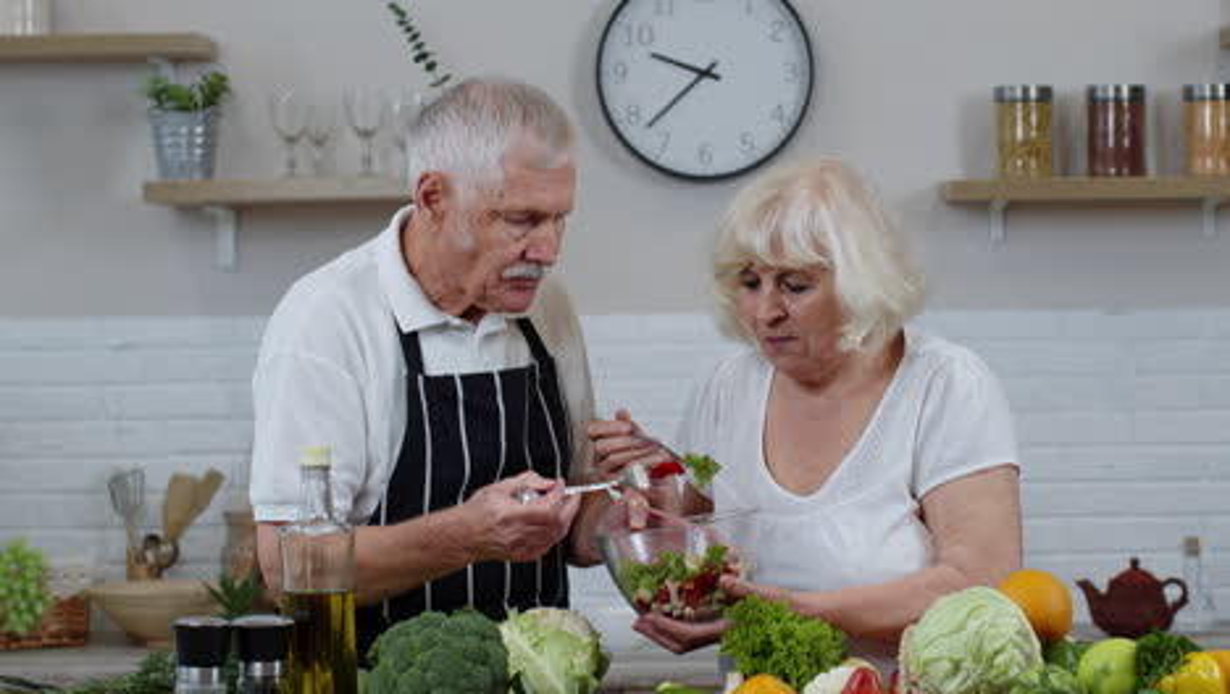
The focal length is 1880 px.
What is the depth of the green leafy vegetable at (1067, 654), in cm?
198.3
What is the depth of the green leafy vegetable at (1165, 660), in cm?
180.6
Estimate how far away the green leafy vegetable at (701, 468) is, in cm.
256.1
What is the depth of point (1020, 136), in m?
4.555
